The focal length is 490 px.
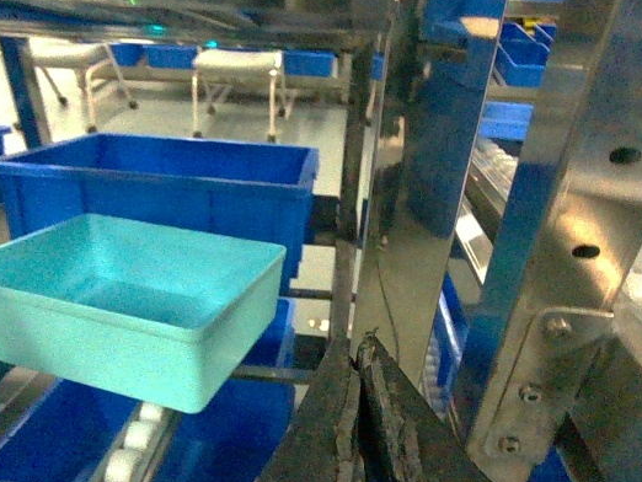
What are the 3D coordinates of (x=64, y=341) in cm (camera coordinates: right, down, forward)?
(-25.8, 10.1, 49.3)

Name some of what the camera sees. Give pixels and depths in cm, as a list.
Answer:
- bin [116,294]: 70.7 cm
- bolted post [571,233]: 23.7 cm

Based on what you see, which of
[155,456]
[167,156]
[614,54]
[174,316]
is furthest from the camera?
[167,156]

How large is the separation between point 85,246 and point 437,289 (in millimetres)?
638

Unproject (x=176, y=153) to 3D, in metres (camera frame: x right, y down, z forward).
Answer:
(-0.305, -0.186, 1.032)

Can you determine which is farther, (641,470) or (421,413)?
(641,470)

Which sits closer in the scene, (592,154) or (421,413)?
(421,413)

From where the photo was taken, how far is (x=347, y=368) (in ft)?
0.280

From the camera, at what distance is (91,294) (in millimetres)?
702

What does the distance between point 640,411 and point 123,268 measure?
66.2cm

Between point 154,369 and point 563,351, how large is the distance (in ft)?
1.177

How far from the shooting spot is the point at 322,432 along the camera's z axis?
71 mm

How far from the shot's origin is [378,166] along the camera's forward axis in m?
0.194

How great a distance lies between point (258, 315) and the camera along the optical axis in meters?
0.591

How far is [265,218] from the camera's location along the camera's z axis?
0.723 m

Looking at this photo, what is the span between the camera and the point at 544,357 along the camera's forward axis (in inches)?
11.03

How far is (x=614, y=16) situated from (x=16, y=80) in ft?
3.423

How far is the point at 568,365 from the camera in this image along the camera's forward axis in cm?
28.1
